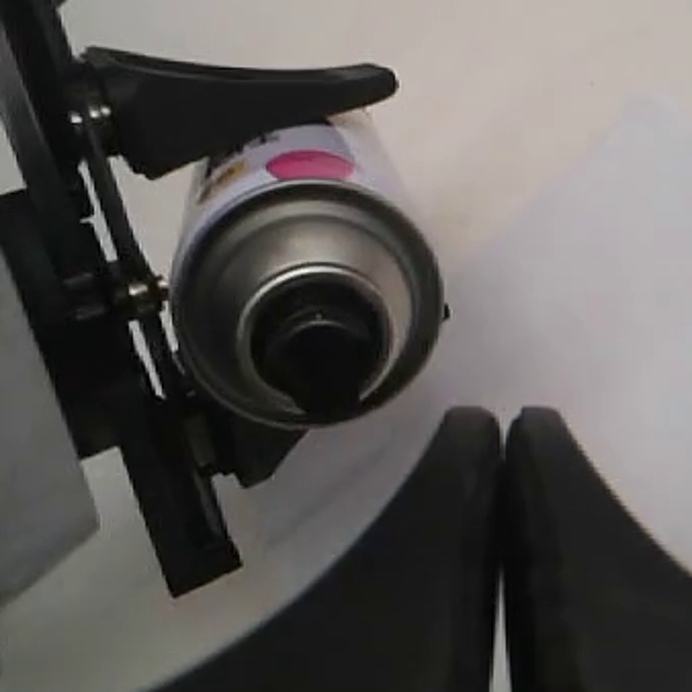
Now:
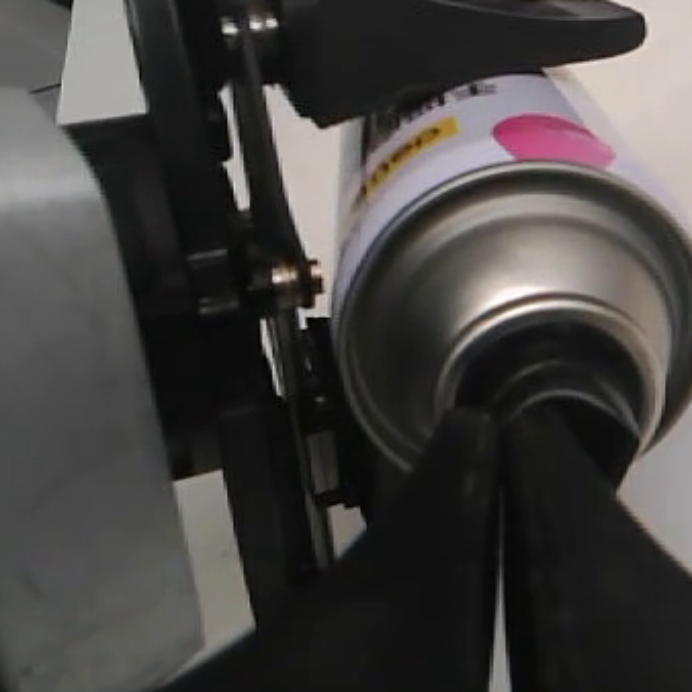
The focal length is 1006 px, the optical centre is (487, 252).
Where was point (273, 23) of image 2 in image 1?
[107, 111]
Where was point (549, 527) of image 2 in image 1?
on the gripper
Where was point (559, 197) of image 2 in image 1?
[309, 188]
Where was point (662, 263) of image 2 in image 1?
[387, 222]
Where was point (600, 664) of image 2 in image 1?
on the gripper
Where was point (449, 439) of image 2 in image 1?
on the gripper
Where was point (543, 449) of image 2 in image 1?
on the gripper
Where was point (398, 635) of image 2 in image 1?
on the gripper
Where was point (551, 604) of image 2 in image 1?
on the gripper
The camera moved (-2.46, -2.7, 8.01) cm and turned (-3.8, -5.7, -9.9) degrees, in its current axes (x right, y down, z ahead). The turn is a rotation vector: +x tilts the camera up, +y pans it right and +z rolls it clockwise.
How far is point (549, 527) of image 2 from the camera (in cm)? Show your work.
Match in image 1: it moves with the camera, so can't triangulate
Depth by eye ≈ 8.7 cm
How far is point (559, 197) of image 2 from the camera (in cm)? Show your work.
Match in image 1: (309, 188)
Lens distortion: small
Corrected for the turn = (309, 188) rotated by (3.8, 5.7, 9.9) degrees = (429, 101)
Shift in x = 429 - 559 = -130 px
Pixels from centre = 429 - 487 = -58 px
Depth = (focal length · move right - pixels from centre · move ahead) / shift = (1006 · (-2.46) - (-58) · 8.01) / (-130) = (-2474.76 - (-464.58)) / (-130) = -2010.18 / (-130) = 15.5 cm
